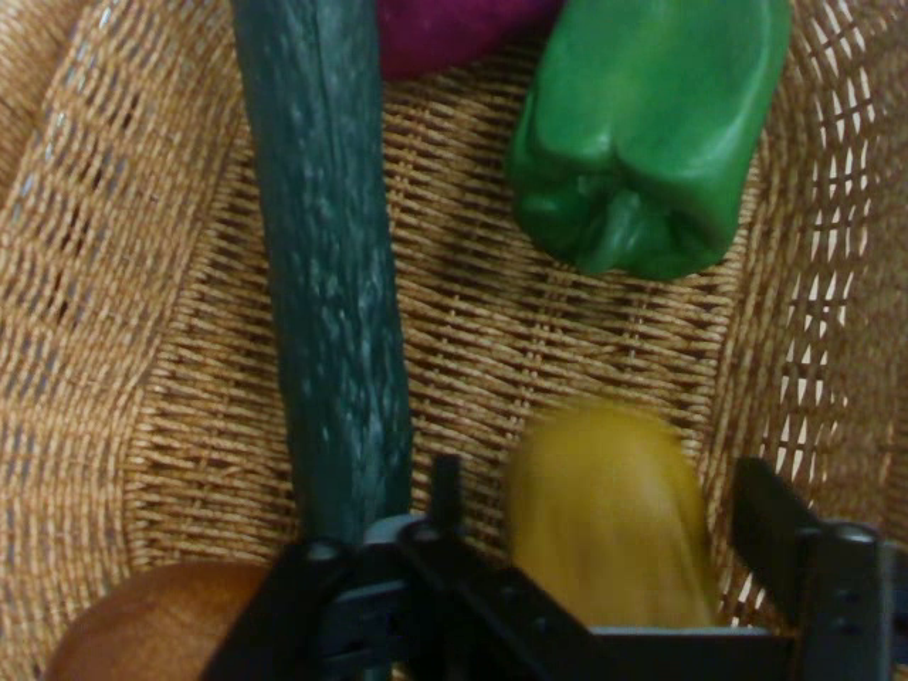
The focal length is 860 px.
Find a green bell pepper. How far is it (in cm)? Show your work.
Position in the image: (650, 95)
Edge pixels: (530, 92), (751, 155)
Size in the image = √((751 − 530)² + (155 − 92)²) = 230 px
Real size ≈ 5.6 cm
Distance from the camera = focal length × real size / size in the image = 860 × 5.6 / 230 = 20.9 cm
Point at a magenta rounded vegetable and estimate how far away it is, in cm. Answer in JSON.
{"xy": [430, 36], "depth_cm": 25.8}
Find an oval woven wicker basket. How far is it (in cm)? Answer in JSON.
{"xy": [144, 457], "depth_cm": 25.9}
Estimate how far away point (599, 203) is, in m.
0.22
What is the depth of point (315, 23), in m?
0.21
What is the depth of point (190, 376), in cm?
26.6
